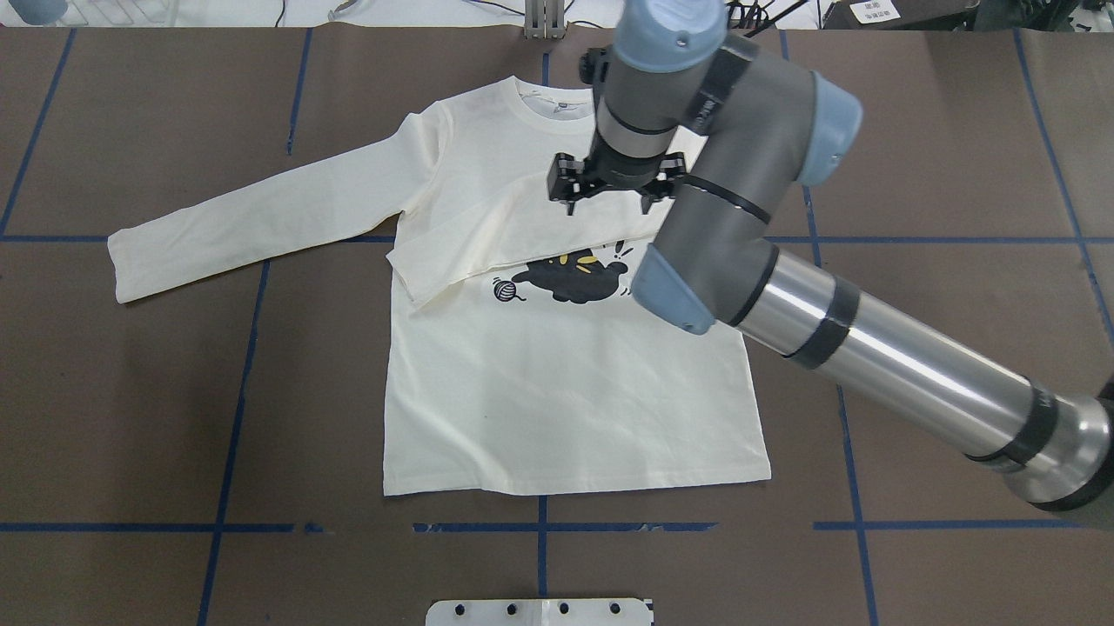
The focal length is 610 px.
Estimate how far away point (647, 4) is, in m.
0.435
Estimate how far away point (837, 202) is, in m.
0.930
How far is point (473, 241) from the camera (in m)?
0.873
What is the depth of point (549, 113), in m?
0.974
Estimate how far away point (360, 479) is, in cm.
77.5
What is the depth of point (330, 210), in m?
0.905
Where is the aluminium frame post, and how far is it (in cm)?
(544, 19), 99.1 cm
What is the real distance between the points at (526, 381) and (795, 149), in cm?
47.3
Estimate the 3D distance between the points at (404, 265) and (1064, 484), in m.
0.760
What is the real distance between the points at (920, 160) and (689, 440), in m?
0.584
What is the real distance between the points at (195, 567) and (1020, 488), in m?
0.859
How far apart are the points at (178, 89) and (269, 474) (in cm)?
65.3
